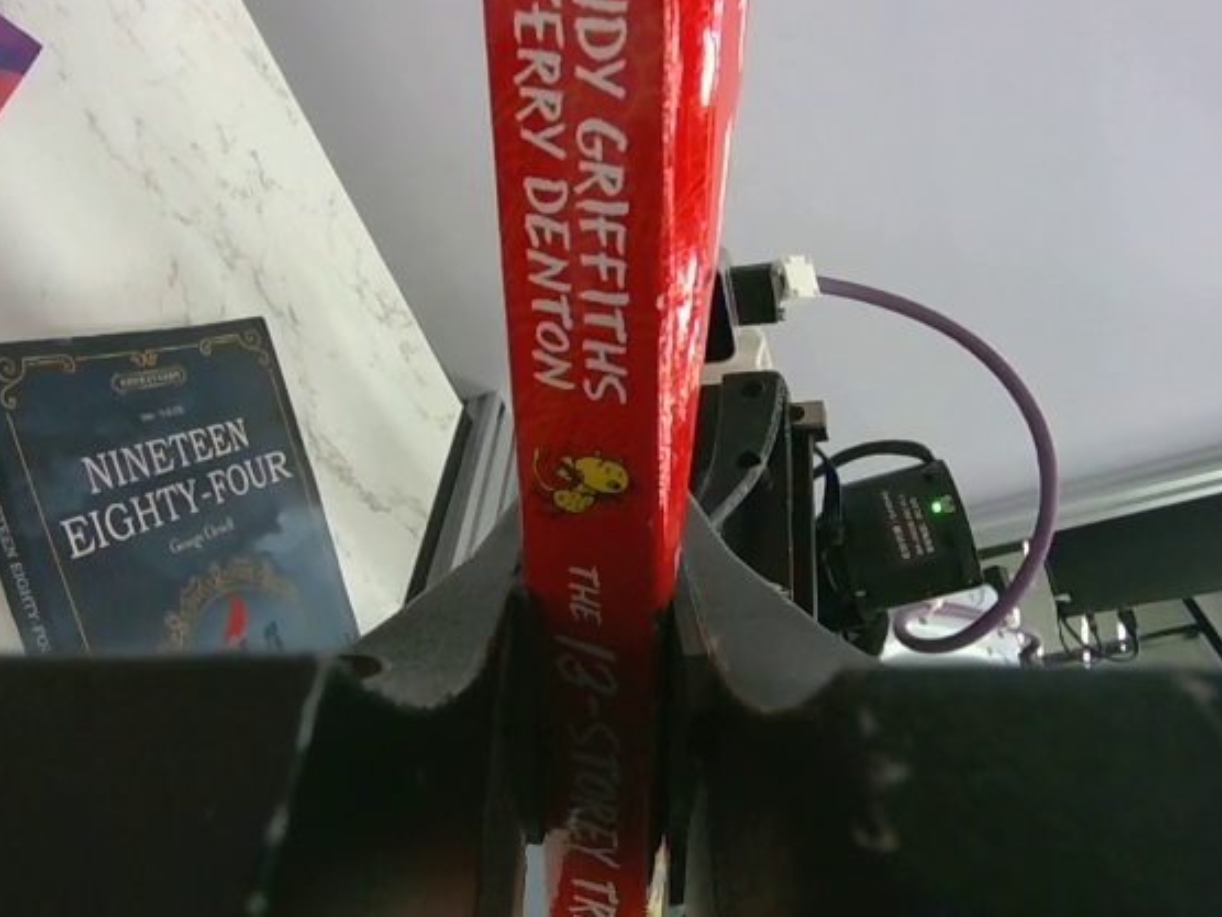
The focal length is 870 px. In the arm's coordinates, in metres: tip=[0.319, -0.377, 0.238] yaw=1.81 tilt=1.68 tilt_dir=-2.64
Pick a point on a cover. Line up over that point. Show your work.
Cover: at (135, 467)
Where the gripper would land: left of the image
Offset right in the image ≈ 0.026 m
Offset up in the image ≈ 0.140 m
Image right, in the arm's axes = (cos(yaw), sin(yaw)) = (cos(1.81), sin(1.81)) = (-0.237, 0.972)
Image up, in the arm's axes = (-sin(yaw), cos(yaw)) = (-0.972, -0.237)
Move = offset right * image right + offset up * image up = 0.026 * (-0.237, 0.972) + 0.140 * (-0.972, -0.237) = (-0.142, -0.008) m
New position = tip + move = (0.319, -0.377) + (-0.142, -0.008) = (0.177, -0.385) m
Length of the move = sqrt((-0.142)^2 + (-0.008)^2) = 0.142 m
Already lined up (within 0.02 m)? 0.142 >= 0.02, so no
